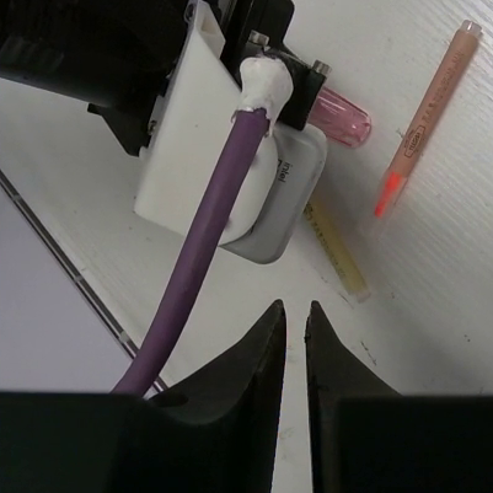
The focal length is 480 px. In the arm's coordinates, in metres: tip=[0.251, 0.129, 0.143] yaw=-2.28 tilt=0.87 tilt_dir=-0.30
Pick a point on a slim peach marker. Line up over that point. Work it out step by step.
Slim peach marker: at (465, 42)
Spot straight below the gripper: (406, 265)
Error right in the image ≈ 0.028 m
Error up in the image ≈ 0.113 m
Image right, in the arm's axes = (cos(yaw), sin(yaw)) = (cos(-2.28), sin(-2.28)) = (-0.651, -0.759)
Image up, in the arm's axes = (-sin(yaw), cos(yaw)) = (0.759, -0.651)
Move = error right * image right + error up * image up = 0.028 * (-0.651, -0.759) + 0.113 * (0.759, -0.651) = (0.068, -0.095) m
Target = tip + move = (0.251, 0.129) + (0.068, -0.095) = (0.319, 0.034) m
Distance to move = sqrt(0.068^2 + (-0.095)^2) = 0.117 m
Lined up already (within 0.02 m)? 0.117 >= 0.02, so no
